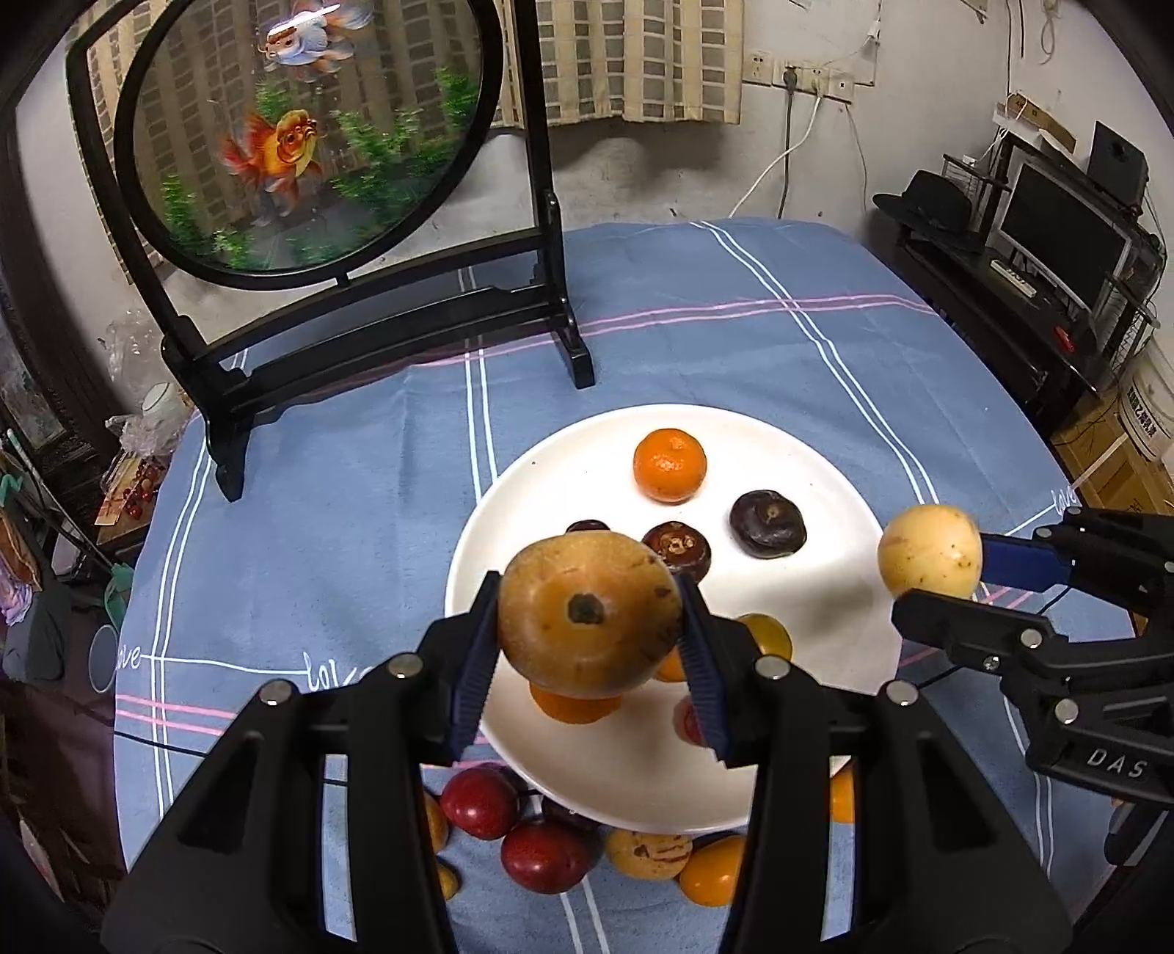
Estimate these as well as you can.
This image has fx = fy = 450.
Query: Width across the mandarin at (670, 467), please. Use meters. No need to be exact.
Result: 0.05m
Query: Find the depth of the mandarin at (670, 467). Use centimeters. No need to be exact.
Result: 26cm
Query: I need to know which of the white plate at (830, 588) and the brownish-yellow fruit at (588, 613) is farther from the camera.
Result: the white plate
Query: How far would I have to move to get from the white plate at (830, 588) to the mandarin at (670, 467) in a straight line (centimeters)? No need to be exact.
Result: 12cm
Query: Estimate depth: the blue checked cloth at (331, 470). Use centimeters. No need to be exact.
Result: 32cm
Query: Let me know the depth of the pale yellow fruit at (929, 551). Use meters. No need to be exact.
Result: 0.10m
